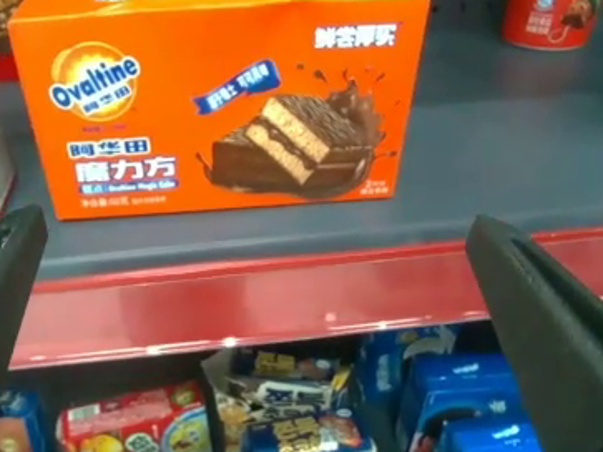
**Question:** Give me the depth of point (77, 218). In cm, please. No need to be exact.
**Answer:** 27 cm

**Question:** Tell me: point (565, 371) or point (24, 404), which is nearer the camera?
**Answer:** point (565, 371)

**Question:** Compute the depth difference, point (557, 47) minus point (168, 318). In cm, please. No need to be exact.
**Answer:** 24 cm

**Question:** Kindly provide the distance between point (77, 218) and point (504, 208). In cm, please. No need to be exact.
**Answer:** 22 cm

**Question:** Could you estimate how far point (314, 160) is from the camera, in cm? No need to be exact.
**Answer:** 27 cm

